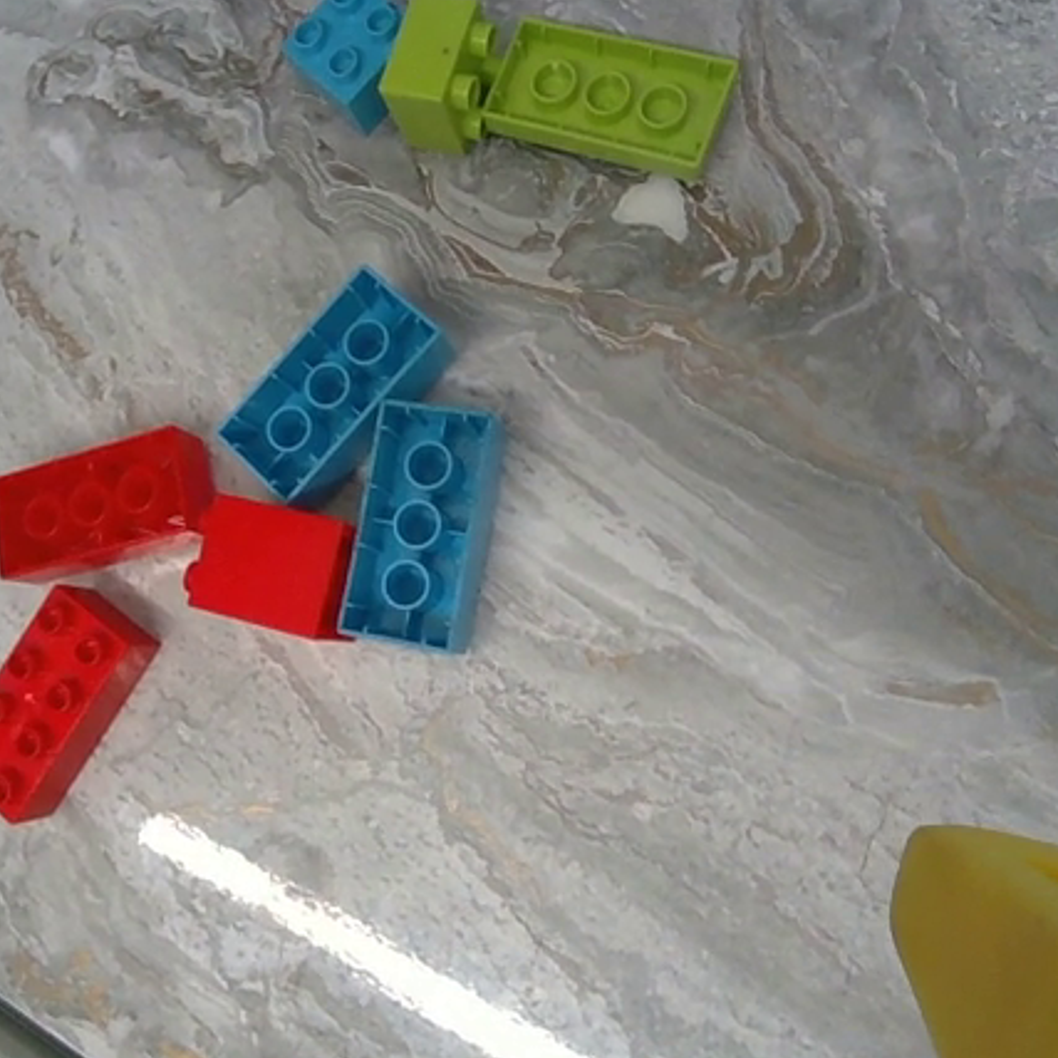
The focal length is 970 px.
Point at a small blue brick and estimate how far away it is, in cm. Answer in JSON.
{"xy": [348, 38], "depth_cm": 28.5}
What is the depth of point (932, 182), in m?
0.252
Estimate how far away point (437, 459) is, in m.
0.258
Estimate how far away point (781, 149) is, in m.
0.264
